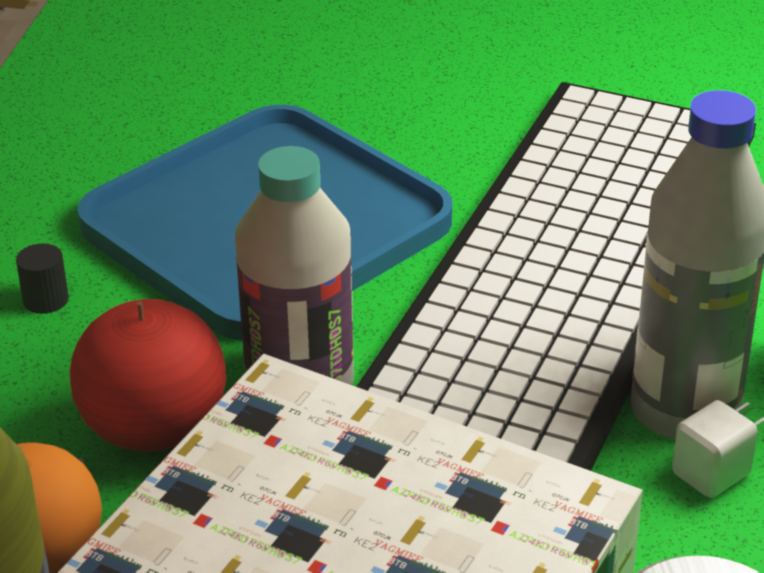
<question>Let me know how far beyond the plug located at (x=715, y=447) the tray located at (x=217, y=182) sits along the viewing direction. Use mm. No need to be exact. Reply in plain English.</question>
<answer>238 mm, approximately.</answer>
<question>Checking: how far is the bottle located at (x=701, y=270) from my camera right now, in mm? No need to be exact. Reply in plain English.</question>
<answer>It's 845 mm away.</answer>
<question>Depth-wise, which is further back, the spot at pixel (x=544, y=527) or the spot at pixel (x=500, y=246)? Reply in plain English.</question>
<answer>I think the spot at pixel (x=500, y=246).</answer>
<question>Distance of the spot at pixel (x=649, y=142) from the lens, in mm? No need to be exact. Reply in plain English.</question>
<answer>1101 mm.</answer>
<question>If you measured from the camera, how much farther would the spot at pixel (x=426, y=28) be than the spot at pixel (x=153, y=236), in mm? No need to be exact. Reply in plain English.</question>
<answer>It's 199 mm deeper.</answer>
